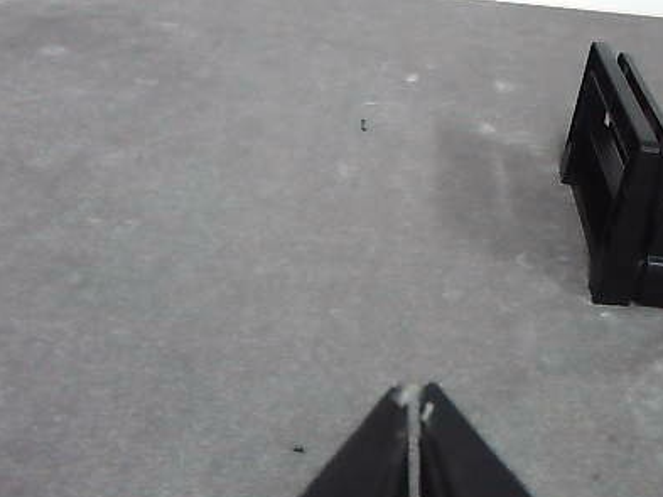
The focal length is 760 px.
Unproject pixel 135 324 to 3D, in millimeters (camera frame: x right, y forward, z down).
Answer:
(-75, 310, 29)

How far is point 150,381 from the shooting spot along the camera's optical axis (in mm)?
285

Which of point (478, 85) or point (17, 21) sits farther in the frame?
point (17, 21)

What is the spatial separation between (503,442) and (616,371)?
0.06 metres

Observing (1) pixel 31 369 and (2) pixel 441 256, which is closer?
(1) pixel 31 369

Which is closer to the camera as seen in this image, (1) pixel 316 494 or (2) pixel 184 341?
(1) pixel 316 494

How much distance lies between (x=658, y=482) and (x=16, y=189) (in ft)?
1.03

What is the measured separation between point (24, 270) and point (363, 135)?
20.1cm

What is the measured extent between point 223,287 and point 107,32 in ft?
1.02

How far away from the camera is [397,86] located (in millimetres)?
515

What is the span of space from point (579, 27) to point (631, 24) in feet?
0.18

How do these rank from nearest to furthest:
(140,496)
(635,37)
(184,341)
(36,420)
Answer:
(140,496) → (36,420) → (184,341) → (635,37)

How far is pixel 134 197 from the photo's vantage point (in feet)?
1.27

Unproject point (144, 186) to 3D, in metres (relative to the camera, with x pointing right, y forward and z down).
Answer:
(-0.093, 0.395, -0.031)

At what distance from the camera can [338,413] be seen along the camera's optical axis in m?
0.27

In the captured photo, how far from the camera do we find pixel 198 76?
511 mm

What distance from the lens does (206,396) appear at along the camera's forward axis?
0.28m

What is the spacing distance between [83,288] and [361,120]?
207 millimetres

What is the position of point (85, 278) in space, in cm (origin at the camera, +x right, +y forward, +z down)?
(-10.1, 33.3, 1.2)

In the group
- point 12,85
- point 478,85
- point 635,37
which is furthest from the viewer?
point 635,37

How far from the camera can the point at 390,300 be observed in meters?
0.33

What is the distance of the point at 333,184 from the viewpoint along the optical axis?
1.327 ft

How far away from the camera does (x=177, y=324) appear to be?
31.0cm
